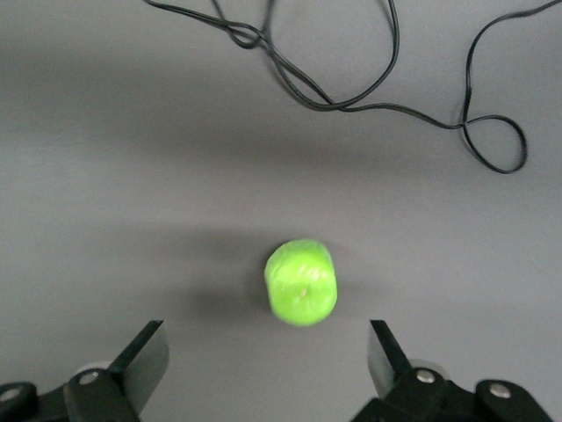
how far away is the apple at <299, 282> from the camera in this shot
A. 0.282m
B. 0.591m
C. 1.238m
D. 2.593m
A.

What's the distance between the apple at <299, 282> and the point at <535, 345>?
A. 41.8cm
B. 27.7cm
B.

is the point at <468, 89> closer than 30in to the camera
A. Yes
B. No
A.

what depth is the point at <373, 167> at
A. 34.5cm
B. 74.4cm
A.

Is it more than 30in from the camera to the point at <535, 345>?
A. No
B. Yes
A.

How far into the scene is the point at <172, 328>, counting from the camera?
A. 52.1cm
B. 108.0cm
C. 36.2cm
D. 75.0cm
C.

